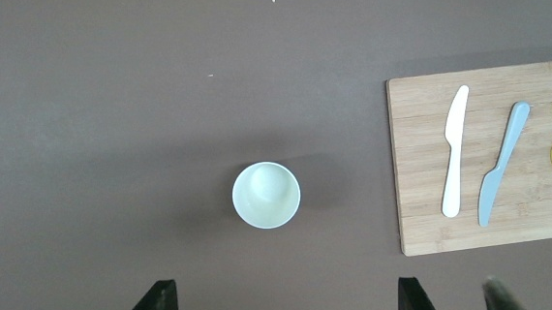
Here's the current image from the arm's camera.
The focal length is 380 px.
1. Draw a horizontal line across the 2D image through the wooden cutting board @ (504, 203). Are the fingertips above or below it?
below
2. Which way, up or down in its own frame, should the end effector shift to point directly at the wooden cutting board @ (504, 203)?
down
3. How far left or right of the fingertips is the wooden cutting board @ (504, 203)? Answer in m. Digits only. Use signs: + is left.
-0.270
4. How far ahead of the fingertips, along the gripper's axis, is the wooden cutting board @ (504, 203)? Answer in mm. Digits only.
328
